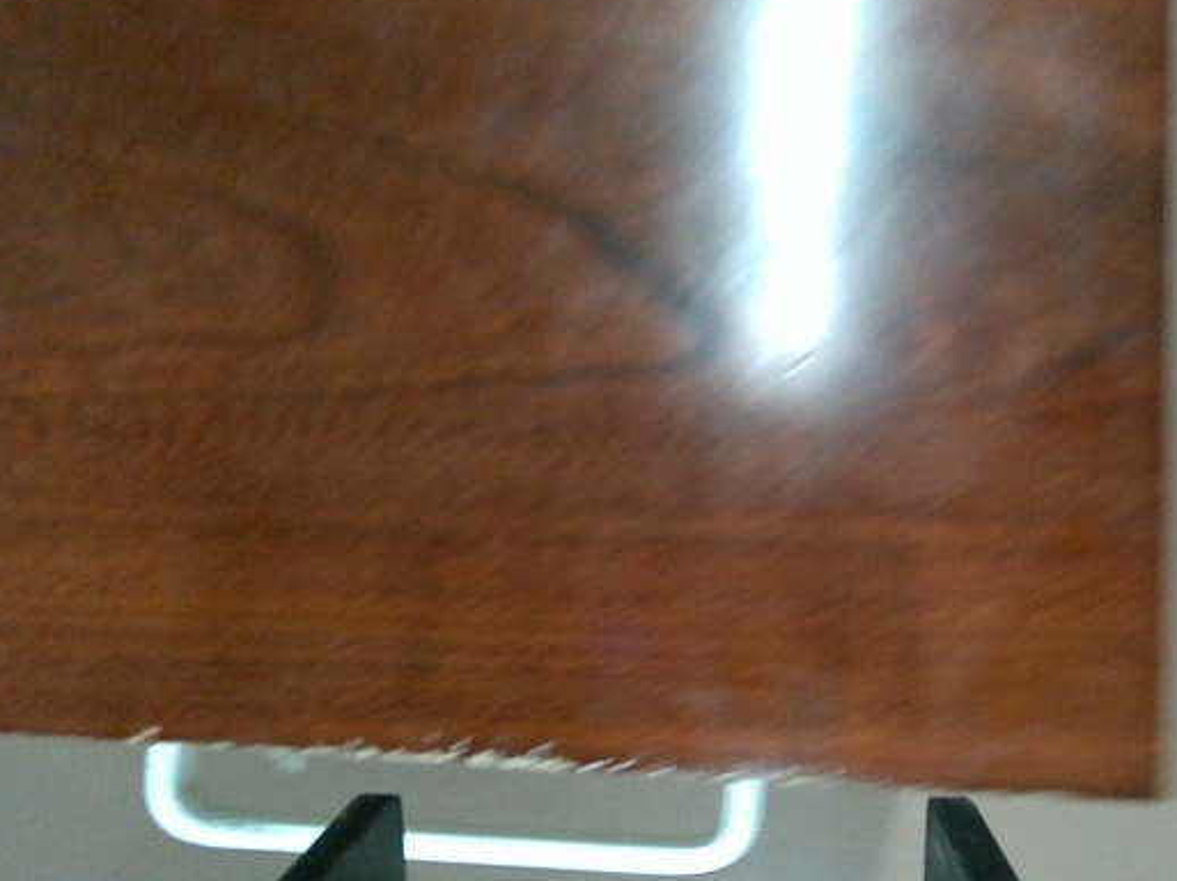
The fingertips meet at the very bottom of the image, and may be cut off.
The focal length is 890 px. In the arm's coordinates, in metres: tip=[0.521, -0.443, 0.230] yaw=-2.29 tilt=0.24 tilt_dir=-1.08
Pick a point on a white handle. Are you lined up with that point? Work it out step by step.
White handle: pixel (175, 813)
Going straight down, the gripper lands at: (662, 810)
Error right in the picture ~ -0.205 m
Error up in the picture ~ -0.036 m
Picture right, in the arm's axes = (cos(yaw), sin(yaw)) = (cos(-2.29), sin(-2.29)) = (-0.659, -0.752)
Picture up, in the arm's axes = (-sin(yaw), cos(yaw)) = (0.752, -0.659)
Move = error right * picture right + error up * picture up = -0.205 * (-0.659, -0.752) + (-0.036) * (0.752, -0.659) = (0.108, 0.178) m
Target = tip + move = (0.521, -0.443) + (0.108, 0.178) = (0.629, -0.265) m
Length of the move = sqrt(0.108**2 + 0.178**2) = 0.208 m
Lined up (within 0.02 m)? 0.208 >= 0.02, so no
